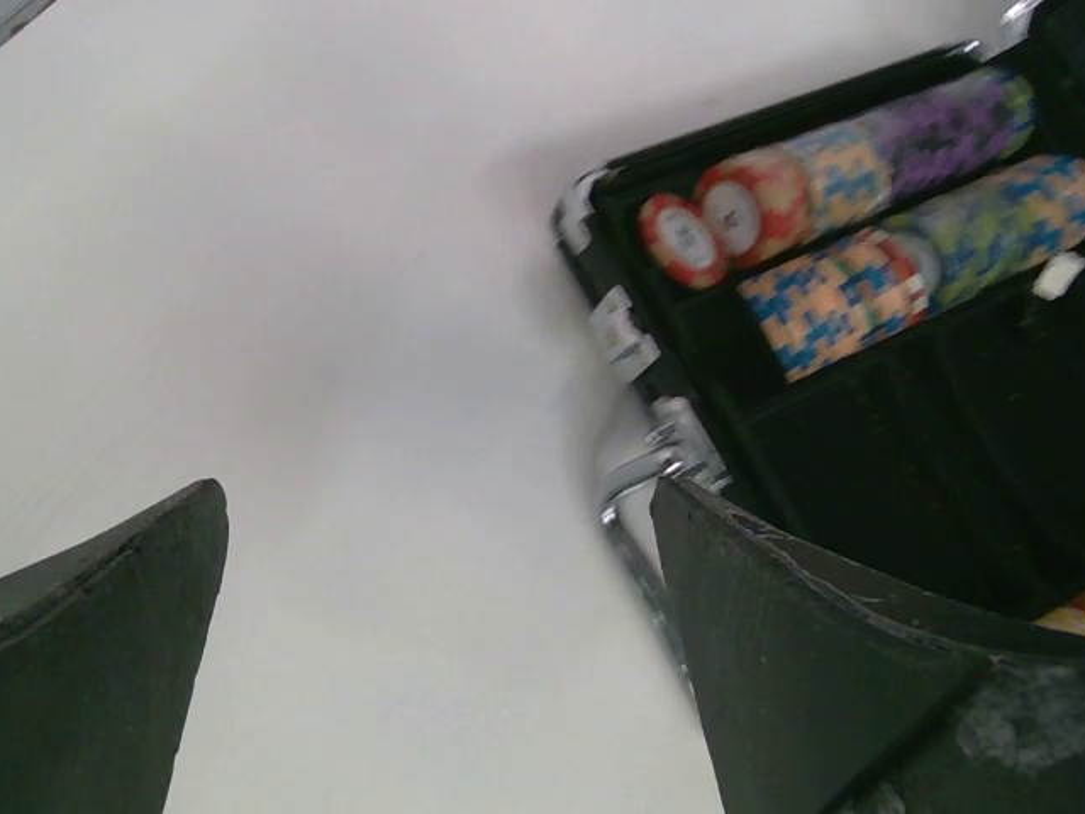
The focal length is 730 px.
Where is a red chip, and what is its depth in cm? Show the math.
Pixel: (685, 246)
Endpoints: (651, 197), (711, 283)
Size in pixels = √((711 - 651)² + (283 - 197)²) = 105 px
True size ≈ 3.8 cm
Depth = focal length · true size / size in pixels = 730 · 3.8 / 105 = 26.4 cm
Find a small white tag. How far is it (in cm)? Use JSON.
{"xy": [1065, 267], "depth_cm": 26.9}
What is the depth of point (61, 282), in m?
0.256
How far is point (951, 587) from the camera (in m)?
0.242
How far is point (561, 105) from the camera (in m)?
0.311
